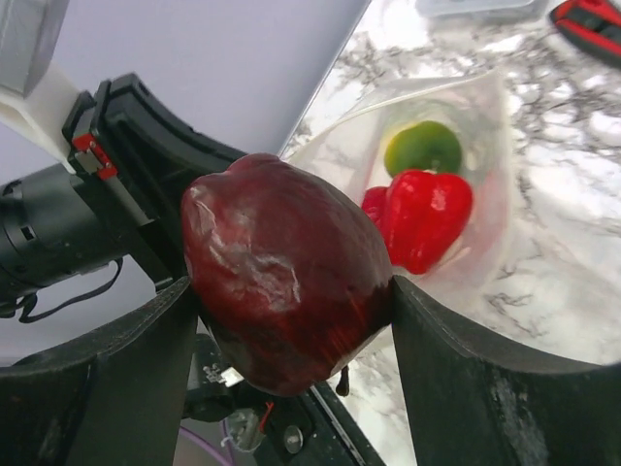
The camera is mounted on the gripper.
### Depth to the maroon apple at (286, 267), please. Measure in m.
Looks like 0.113 m.

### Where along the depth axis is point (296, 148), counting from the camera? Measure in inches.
The depth is 23.3 in.

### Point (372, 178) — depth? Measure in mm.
About 464 mm from the camera.

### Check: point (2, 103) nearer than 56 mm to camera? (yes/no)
No

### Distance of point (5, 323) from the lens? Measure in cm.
It's 57.8 cm away.

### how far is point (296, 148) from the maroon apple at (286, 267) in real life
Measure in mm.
It comes to 500 mm.

